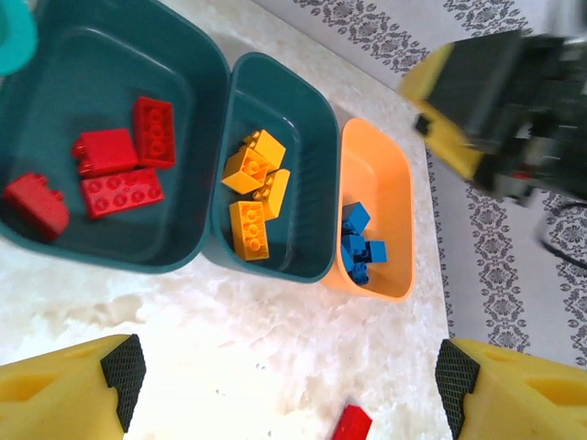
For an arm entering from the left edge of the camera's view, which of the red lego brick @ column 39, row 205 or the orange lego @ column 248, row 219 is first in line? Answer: The red lego brick.
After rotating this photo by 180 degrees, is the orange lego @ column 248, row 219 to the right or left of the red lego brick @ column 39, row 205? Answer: Left.
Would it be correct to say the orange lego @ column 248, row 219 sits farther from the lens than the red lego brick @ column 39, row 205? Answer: Yes.
